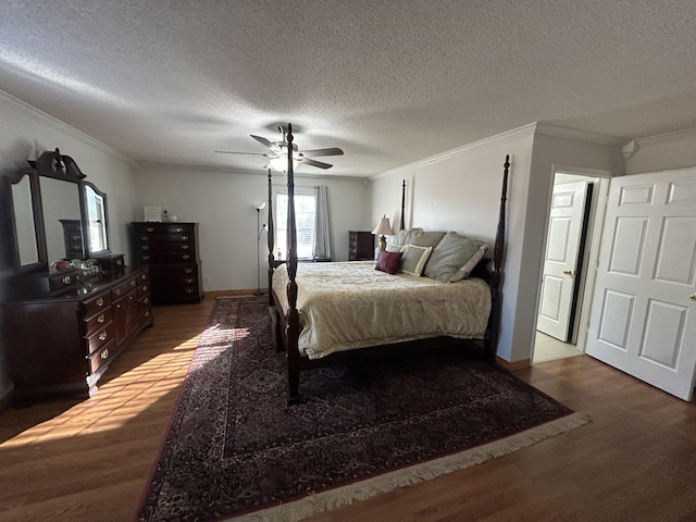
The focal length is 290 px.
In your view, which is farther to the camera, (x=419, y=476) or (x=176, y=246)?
(x=176, y=246)

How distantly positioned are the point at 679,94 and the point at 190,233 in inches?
216

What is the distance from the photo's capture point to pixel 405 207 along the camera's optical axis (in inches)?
189

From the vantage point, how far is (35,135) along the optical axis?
8.29 ft

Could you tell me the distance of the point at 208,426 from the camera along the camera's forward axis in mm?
2035

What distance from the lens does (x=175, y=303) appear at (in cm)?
480

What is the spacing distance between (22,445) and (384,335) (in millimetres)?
2524

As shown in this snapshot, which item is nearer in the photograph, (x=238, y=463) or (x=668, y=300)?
(x=238, y=463)

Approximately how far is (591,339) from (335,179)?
4688 millimetres

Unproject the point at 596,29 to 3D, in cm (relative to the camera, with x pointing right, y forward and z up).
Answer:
(113, 133, 105)

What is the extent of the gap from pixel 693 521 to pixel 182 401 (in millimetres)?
3143

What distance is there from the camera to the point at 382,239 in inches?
204

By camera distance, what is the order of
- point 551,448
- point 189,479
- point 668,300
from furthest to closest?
point 668,300 → point 551,448 → point 189,479

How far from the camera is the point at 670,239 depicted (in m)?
2.61

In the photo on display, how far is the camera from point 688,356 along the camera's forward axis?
8.09ft

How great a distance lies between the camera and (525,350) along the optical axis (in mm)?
3006

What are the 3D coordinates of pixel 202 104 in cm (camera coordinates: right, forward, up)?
(-114, 231, 123)

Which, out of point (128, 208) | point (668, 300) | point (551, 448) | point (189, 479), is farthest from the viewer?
point (128, 208)

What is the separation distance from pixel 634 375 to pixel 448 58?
11.1ft

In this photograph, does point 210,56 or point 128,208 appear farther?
point 128,208

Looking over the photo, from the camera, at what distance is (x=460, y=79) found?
6.05ft

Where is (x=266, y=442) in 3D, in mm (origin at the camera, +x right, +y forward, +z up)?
(-526, 1910, -1176)

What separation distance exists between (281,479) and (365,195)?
17.6 ft
